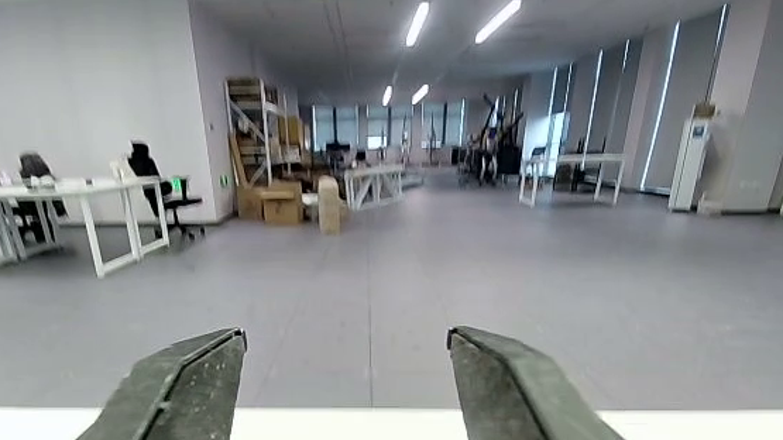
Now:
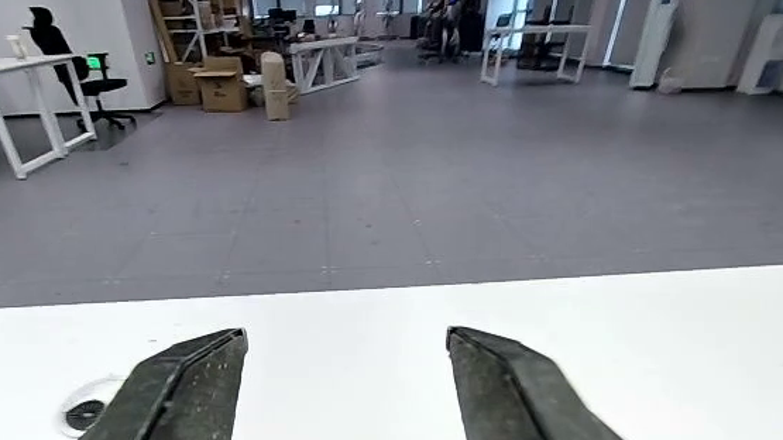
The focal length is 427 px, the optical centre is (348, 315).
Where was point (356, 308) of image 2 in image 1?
[407, 432]
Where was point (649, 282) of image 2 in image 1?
[688, 424]
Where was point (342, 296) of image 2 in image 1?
[394, 420]
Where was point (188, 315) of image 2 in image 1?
[259, 429]
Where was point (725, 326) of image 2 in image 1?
out of view
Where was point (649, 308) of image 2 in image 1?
out of view
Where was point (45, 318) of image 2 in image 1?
hidden
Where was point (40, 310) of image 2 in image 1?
hidden
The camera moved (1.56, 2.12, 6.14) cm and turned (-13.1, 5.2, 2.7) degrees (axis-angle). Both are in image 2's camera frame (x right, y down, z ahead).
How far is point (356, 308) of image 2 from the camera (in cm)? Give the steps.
Match in image 1: (407, 432)
Lens distortion: small
With the camera's turn undone = (407, 432) rotated by (13.1, -5.2, -2.7) degrees = (369, 329)
Shift in y = 329 − 308 = 21 px
Pixels from centre = 329 − 315 = 14 px
Depth = (focal length × move down − pixels from centre × move ahead) / shift = (427 × 2.12 − 14 × 6.14) / 21 = (905.24 − 85.96) / 21 = 819.28 / 21 = 39.0 cm
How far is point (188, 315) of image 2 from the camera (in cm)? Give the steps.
Match in image 1: (259, 429)
Lens distortion: small
With the camera's turn undone = (259, 429) rotated by (13.1, -5.2, -2.7) degrees = (225, 335)
Shift in x = 225 − 188 = 37 px
Pixels from centre = 225 − 348 = -123 px
Depth = (focal length × move right − pixels from centre × move ahead) / shift = (427 × 1.56 − (-123) × 6.14) / 37 = (666.12 − (-755.22)) / 37 = 1421.34 / 37 = 38.4 cm
